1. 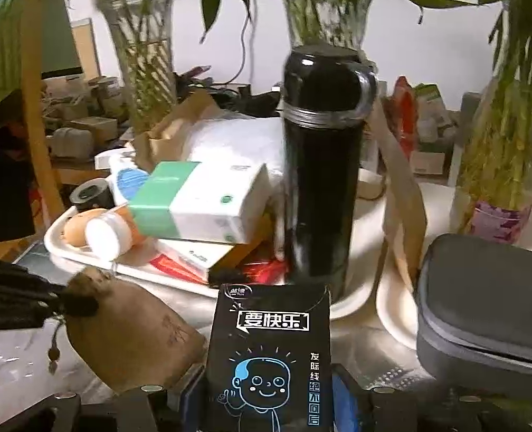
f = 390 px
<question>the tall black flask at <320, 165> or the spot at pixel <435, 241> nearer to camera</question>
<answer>The tall black flask at <320, 165></answer>
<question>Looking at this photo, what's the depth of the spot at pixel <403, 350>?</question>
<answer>335 mm</answer>
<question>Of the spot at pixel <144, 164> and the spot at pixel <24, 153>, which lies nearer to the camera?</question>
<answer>The spot at pixel <144, 164></answer>
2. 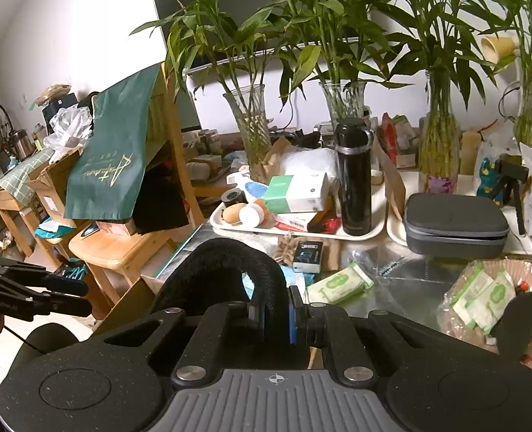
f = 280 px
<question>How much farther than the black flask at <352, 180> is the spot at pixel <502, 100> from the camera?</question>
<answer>196 mm</answer>
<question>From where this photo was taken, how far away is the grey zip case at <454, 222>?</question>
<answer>425 mm</answer>
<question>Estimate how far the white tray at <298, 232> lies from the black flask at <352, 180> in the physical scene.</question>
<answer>165 mm</answer>
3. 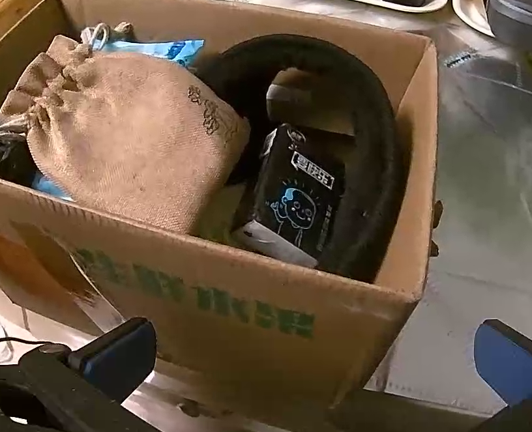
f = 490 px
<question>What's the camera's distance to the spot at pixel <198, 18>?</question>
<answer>285 mm</answer>
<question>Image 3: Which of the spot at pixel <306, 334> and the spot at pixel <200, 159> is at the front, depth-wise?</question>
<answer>The spot at pixel <306, 334></answer>
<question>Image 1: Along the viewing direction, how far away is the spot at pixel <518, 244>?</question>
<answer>434 mm</answer>
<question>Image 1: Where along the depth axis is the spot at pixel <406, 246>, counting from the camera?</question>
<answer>359 mm</answer>
